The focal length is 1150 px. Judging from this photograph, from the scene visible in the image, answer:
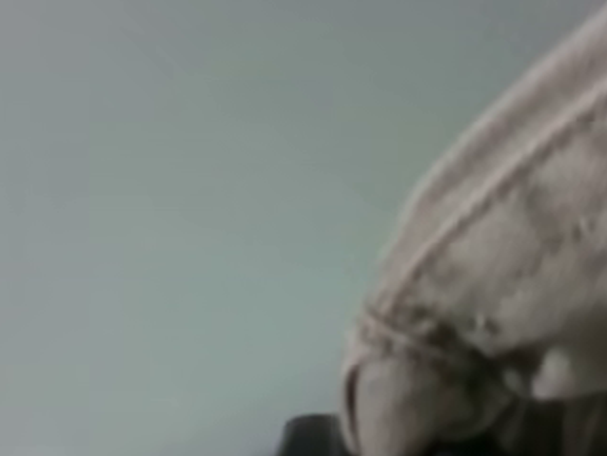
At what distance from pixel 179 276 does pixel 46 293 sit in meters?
0.045

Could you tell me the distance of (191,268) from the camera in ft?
1.233

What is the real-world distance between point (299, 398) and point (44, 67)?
153mm

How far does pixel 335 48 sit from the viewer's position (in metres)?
0.317

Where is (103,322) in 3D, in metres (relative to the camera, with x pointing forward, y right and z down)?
(0.392, -0.067, 0.032)

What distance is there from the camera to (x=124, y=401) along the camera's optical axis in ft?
1.369

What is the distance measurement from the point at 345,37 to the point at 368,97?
0.069 feet

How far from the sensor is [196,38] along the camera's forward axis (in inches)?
12.59

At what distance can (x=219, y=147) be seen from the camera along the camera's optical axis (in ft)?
1.126

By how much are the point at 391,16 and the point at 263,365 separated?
145 millimetres

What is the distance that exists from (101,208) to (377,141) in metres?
0.089

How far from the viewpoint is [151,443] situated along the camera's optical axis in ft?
1.413

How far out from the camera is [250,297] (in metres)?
0.383

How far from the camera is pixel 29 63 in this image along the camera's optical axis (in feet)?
1.081

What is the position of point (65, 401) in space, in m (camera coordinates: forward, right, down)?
(0.419, -0.085, 0.062)

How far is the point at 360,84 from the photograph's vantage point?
12.78 inches

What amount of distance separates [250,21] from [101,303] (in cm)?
12.0

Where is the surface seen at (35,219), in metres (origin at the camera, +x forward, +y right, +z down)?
(0.366, -0.084, -0.003)
